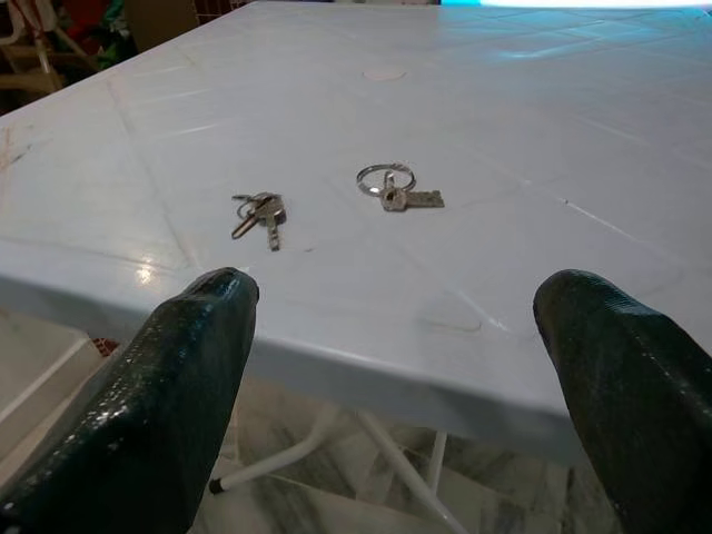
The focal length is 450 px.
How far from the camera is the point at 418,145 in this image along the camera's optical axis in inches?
14.47

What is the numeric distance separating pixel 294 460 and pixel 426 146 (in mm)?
734

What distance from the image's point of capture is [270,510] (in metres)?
0.851

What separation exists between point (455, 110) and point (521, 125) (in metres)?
0.063

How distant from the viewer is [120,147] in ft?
1.349

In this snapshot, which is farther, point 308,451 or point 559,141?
point 308,451

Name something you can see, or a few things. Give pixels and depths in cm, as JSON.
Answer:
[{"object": "ringed key", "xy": [397, 193], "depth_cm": 30.6}]

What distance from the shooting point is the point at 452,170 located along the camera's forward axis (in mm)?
331

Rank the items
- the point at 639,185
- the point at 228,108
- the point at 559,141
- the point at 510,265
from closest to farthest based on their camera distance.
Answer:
the point at 510,265 < the point at 639,185 < the point at 559,141 < the point at 228,108

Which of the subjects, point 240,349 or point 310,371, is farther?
point 310,371

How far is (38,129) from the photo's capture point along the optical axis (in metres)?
0.465

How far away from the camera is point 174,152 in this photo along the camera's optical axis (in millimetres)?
393

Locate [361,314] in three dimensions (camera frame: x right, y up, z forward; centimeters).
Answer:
(0.2, -2.8, 22.7)

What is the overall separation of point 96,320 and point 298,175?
0.548 ft

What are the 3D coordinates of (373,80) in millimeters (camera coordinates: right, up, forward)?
(19, 195, 502)

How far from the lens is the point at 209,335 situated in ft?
0.242

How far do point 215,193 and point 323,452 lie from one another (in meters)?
0.724

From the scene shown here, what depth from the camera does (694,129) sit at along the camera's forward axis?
0.359 meters
